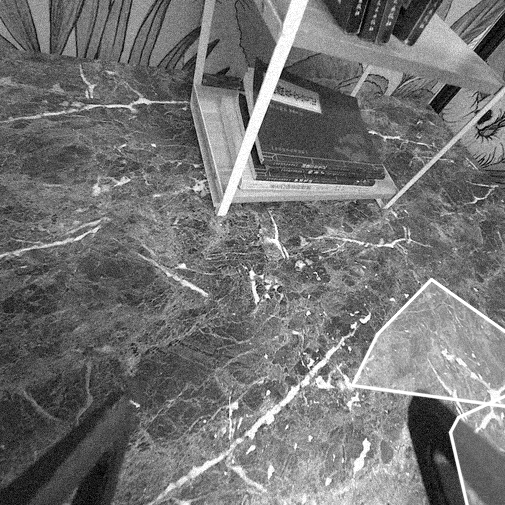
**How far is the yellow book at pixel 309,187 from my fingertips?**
About 31.1 centimeters from the yellow book at pixel 309,187.

